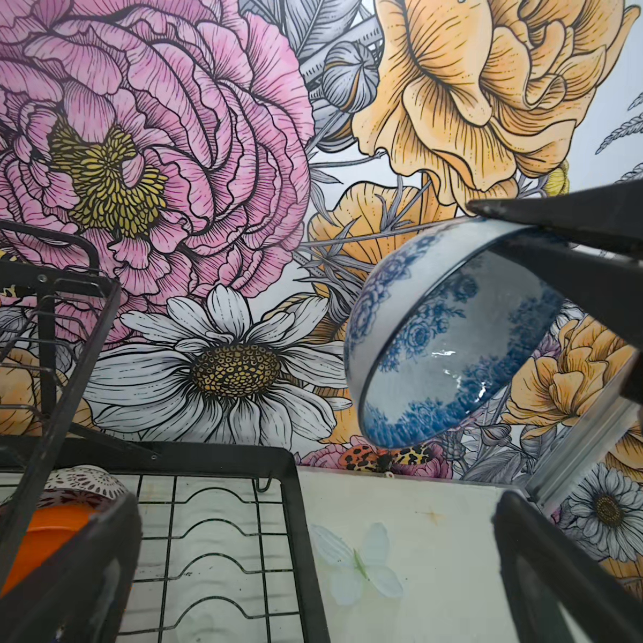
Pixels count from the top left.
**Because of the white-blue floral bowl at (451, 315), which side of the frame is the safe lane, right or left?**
Left

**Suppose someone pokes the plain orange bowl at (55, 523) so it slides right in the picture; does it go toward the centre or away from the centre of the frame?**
Toward the centre

